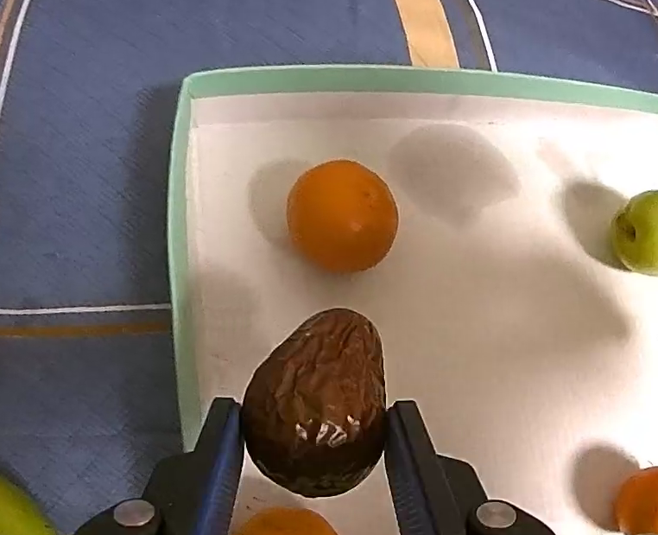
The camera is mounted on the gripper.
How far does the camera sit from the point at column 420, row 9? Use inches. In camera coordinates, the point at column 420, row 9 has a depth of 9.9 inches.
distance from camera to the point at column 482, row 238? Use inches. The distance between the lens and the point at column 482, row 238 is 8.3 inches.
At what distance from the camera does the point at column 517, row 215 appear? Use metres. The depth of the point at column 517, row 215 is 0.219 metres.
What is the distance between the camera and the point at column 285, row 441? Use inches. The estimated depth of the point at column 285, row 441 from the camera is 4.0 inches.
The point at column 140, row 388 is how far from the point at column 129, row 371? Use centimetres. The actual distance between the point at column 129, row 371 and the point at column 140, row 388 is close to 0.7 centimetres.
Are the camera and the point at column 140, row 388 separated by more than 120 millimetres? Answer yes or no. yes
